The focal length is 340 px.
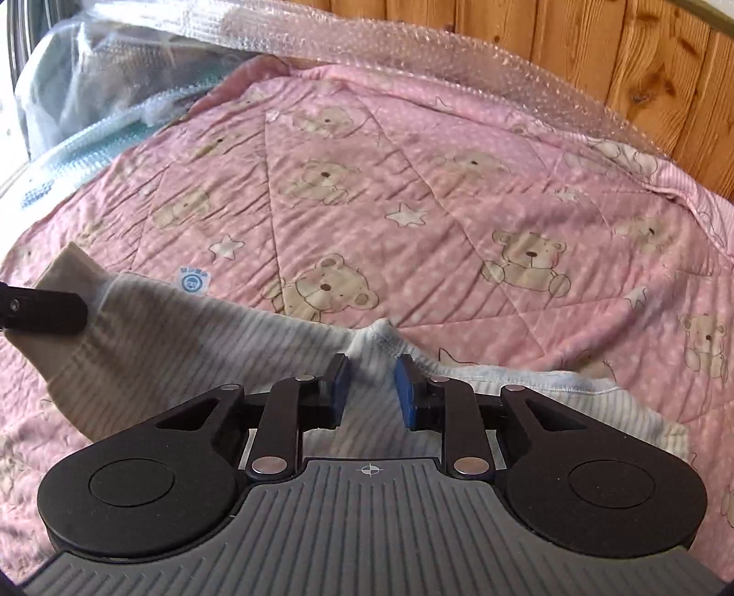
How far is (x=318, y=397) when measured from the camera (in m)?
0.091

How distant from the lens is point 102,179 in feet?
1.102

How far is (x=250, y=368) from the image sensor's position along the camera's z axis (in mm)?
138

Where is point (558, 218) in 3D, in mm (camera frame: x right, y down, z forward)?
(141, -55, 234)

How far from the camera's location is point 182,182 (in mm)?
299

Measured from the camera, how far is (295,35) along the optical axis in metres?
0.302

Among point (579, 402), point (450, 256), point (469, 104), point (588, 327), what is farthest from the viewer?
point (469, 104)

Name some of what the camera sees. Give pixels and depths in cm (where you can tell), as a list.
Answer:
- little striped garment (193, 349)
- small blue label (193, 280): 21.4 cm
- pink teddy-bear quilt (459, 193): 25.6 cm

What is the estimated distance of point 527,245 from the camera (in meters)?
0.220

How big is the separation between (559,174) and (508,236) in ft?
0.377

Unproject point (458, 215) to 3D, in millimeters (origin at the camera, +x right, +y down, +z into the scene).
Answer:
(60, -54, 240)

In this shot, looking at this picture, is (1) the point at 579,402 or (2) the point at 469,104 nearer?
(1) the point at 579,402

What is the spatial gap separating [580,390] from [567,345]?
0.056 metres

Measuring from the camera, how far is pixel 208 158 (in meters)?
0.324

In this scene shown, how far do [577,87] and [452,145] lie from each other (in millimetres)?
161

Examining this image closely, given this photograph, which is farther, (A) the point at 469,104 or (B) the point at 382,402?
(A) the point at 469,104

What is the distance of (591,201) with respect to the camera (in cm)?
24.8

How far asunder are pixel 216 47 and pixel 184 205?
35.0 centimetres
